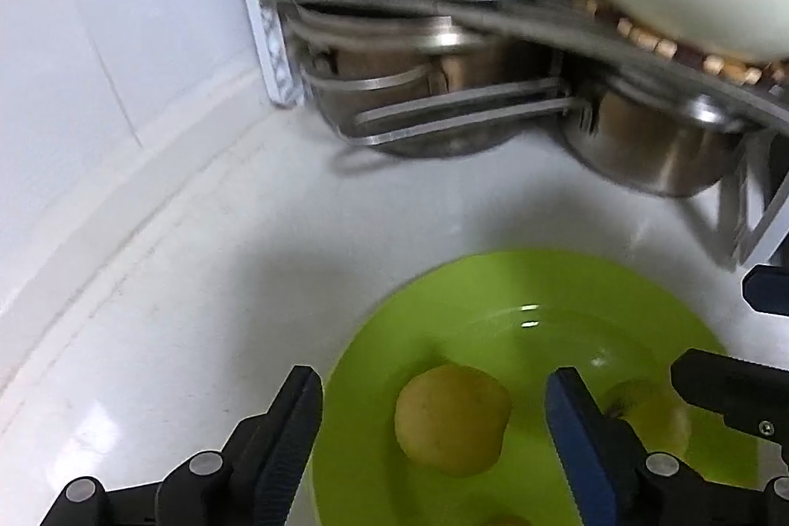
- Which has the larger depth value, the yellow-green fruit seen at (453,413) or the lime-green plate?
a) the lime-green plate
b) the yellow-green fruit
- a
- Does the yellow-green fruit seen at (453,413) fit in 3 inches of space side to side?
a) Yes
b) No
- a
